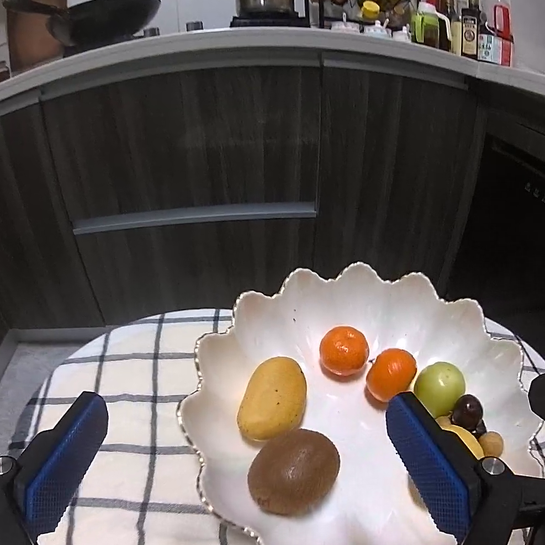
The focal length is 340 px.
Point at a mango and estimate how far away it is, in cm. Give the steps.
Pixel: (271, 406)
Edge pixels: (244, 391), (304, 413)
Span in the image = sqrt((304 - 244)^2 + (413 - 391)^2) = 64 px
True span: about 5.0 cm
Depth = focal length * true span / span in the image = 340 * 5.0 / 64 = 26.6 cm
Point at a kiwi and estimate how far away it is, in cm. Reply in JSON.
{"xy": [294, 472], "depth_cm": 18.8}
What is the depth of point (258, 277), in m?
0.868
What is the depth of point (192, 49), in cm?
50.6
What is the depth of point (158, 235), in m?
0.778
